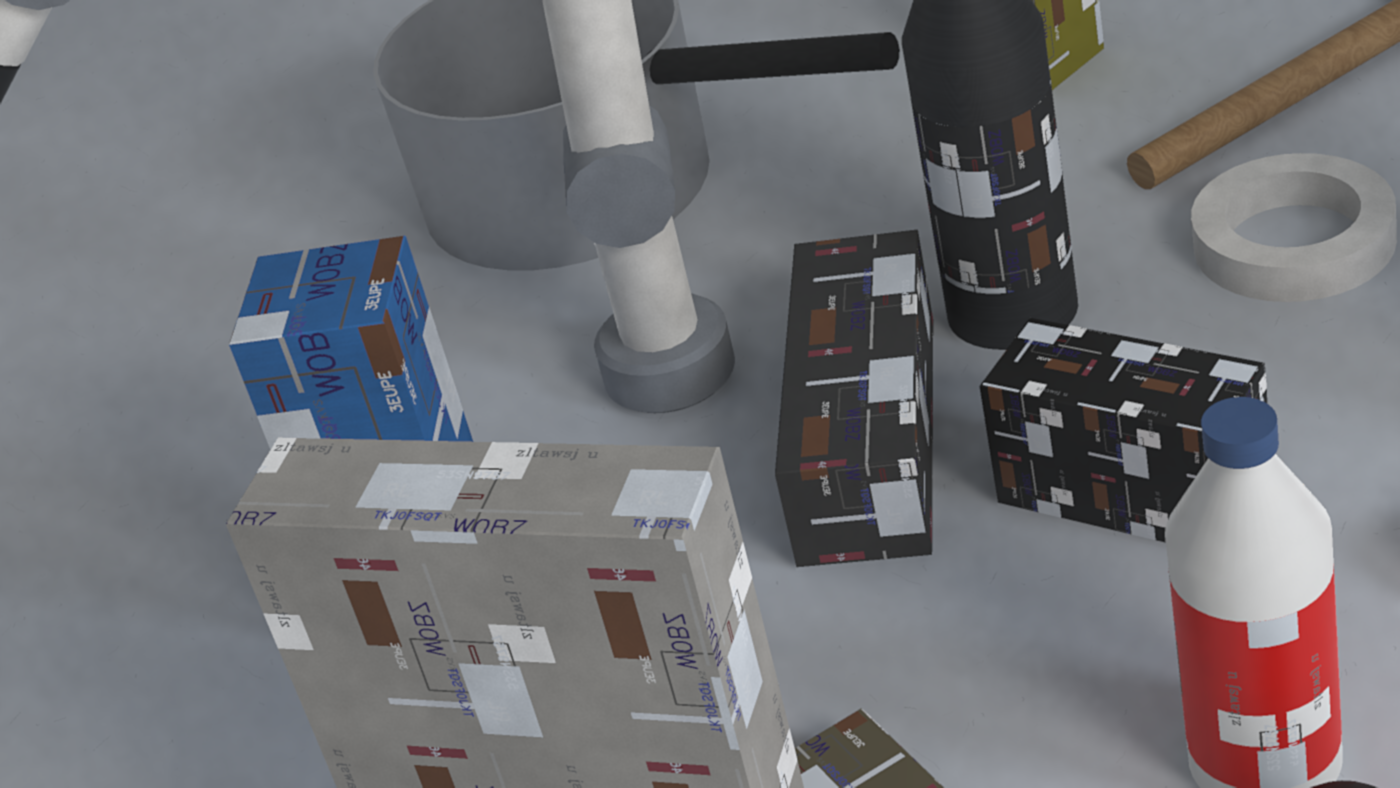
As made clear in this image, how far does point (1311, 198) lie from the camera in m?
1.402

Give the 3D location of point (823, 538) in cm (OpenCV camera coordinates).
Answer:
(6.4, 7.4, 122.9)

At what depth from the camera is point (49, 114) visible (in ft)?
5.953

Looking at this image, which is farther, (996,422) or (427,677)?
(996,422)

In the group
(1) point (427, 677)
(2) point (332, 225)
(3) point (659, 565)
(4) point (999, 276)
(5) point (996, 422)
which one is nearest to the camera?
(3) point (659, 565)

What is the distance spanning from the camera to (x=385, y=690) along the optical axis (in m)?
0.952

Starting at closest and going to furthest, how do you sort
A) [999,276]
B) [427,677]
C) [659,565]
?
[659,565] → [427,677] → [999,276]

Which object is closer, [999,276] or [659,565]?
[659,565]

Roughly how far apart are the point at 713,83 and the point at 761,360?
0.329 metres

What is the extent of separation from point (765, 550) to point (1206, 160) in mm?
411

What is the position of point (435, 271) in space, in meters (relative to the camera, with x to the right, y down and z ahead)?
(-0.170, -0.079, 1.536)

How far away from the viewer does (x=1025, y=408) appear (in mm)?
1197

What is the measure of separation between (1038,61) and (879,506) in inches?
9.96

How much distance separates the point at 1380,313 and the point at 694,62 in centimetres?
43.0

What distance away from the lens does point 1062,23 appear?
1.544m

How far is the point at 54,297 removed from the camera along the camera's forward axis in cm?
160.3

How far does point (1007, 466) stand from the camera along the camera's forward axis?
4.038ft

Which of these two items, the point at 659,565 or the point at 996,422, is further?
the point at 996,422

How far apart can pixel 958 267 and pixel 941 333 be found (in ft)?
0.192

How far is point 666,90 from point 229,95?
44.4cm

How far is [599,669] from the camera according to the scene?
910 millimetres

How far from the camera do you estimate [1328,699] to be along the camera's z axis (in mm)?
1028

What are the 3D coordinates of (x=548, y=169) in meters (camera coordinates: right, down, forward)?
(-0.093, -0.138, 1.465)
